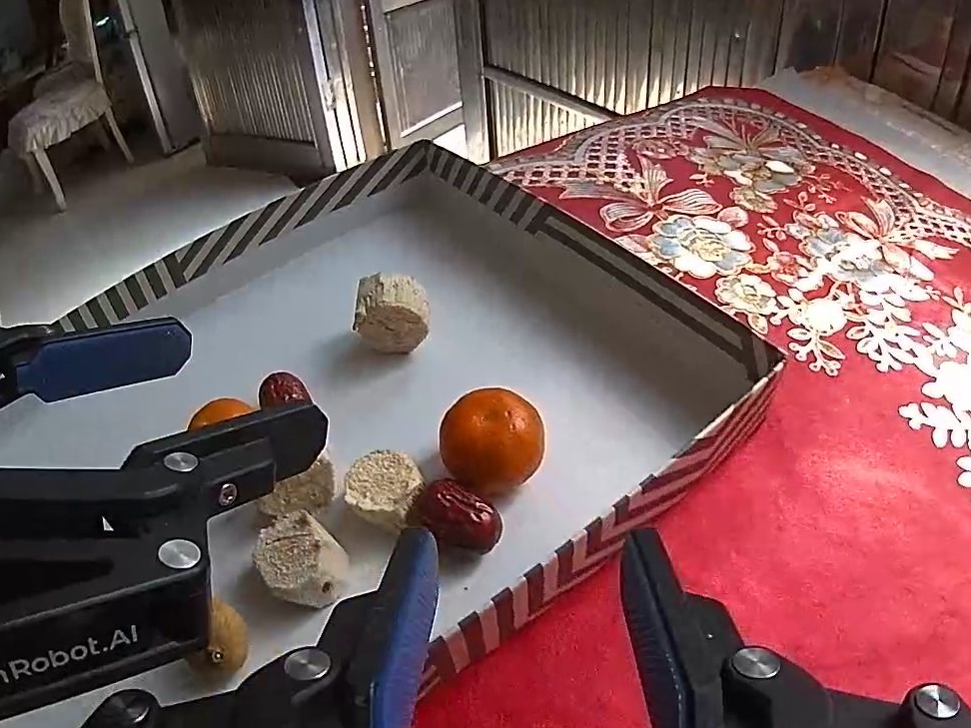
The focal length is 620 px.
- Camera-frame coordinates of the mandarin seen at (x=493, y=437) (x forward, y right, z up), in millimetres?
= (187, -8, -14)
